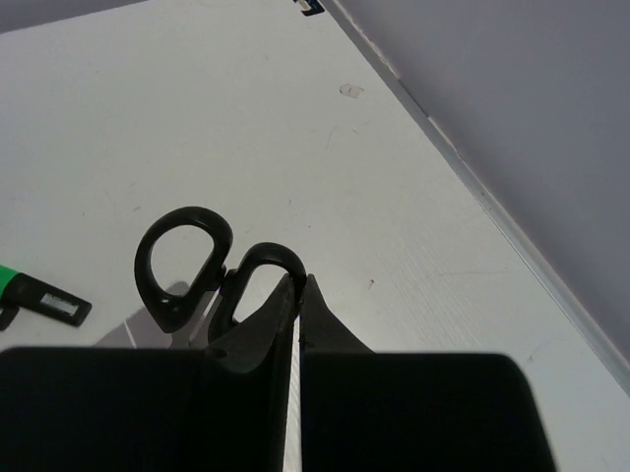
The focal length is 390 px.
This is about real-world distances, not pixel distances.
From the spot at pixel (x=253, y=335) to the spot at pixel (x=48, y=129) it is 19.1 inches.
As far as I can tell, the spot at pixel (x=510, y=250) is 16.9 inches from the camera.
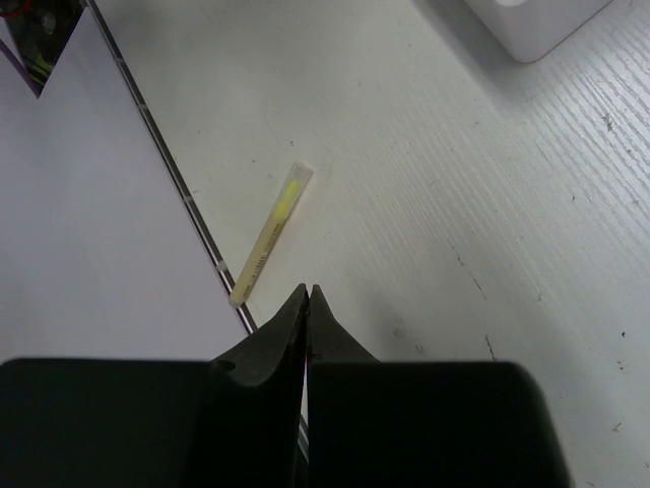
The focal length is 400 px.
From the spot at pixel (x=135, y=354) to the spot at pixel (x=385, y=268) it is 10.6 inches.
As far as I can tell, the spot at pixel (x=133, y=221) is 14.2 inches from the camera.
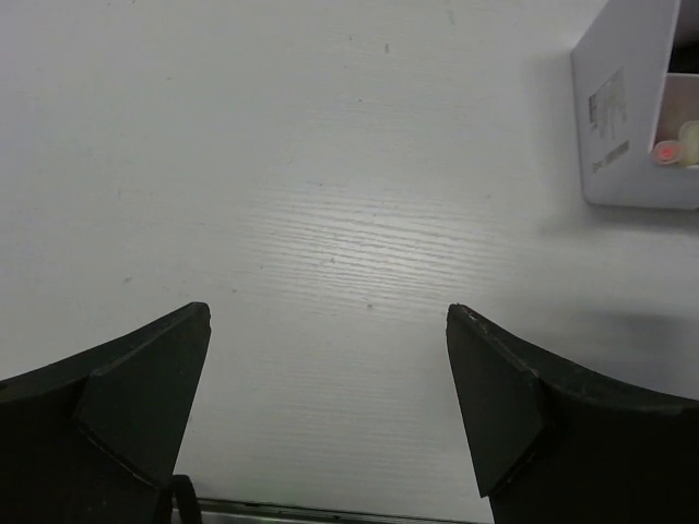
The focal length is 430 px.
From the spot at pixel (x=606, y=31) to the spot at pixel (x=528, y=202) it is 5.1 inches.
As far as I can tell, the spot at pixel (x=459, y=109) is 13.2 inches from the camera.
